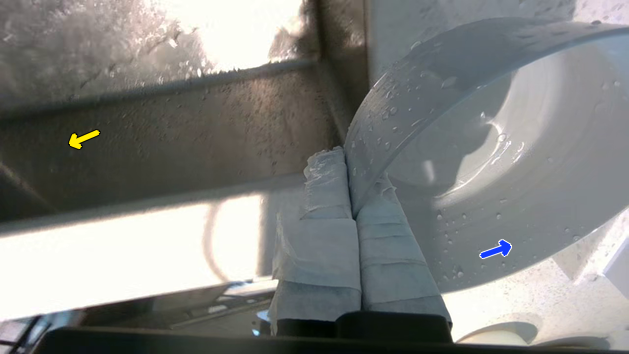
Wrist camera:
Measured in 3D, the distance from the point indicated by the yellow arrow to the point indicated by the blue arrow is 412 millimetres.
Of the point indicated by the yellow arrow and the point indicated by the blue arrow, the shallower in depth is the point indicated by the blue arrow.
